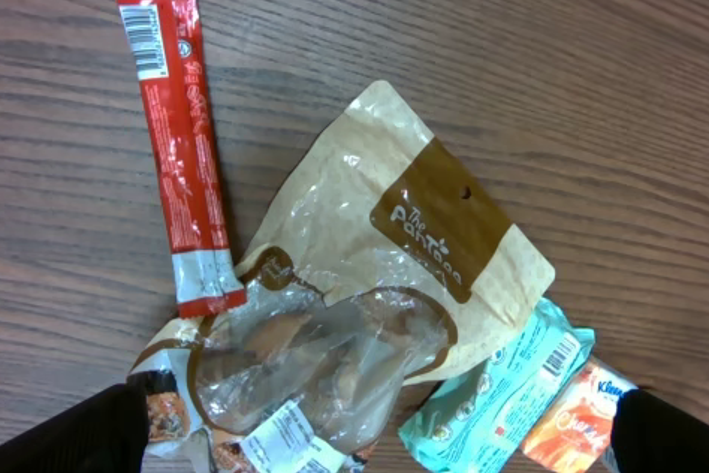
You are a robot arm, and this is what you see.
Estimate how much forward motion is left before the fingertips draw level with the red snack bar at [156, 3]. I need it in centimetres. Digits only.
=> 16.9
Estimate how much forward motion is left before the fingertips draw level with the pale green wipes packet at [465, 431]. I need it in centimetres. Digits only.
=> 13.9
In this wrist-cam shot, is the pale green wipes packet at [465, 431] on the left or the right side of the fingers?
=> right
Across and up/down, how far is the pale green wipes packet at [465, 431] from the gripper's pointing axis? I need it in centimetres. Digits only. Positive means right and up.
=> (4.8, -15.3)
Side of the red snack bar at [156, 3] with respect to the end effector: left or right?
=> left
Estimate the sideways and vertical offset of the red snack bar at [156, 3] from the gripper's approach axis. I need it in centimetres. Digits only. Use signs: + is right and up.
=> (-10.4, 7.6)
